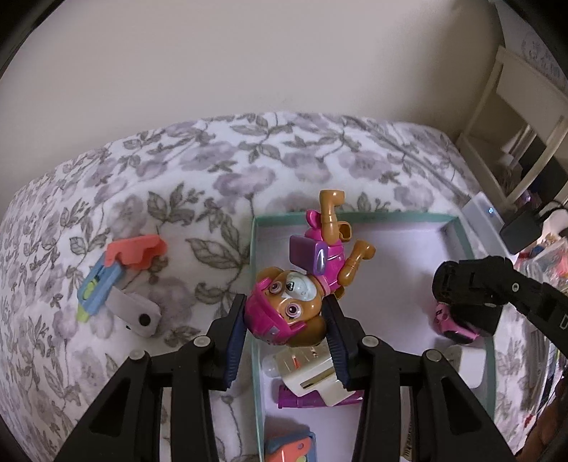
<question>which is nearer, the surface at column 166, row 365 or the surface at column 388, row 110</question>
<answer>the surface at column 166, row 365</answer>
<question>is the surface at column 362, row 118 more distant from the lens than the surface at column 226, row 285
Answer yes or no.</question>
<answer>yes</answer>
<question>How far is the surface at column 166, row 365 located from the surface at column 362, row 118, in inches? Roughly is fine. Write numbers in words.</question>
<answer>sixteen inches</answer>
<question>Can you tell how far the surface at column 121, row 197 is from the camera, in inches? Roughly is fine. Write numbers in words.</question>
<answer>nine inches</answer>
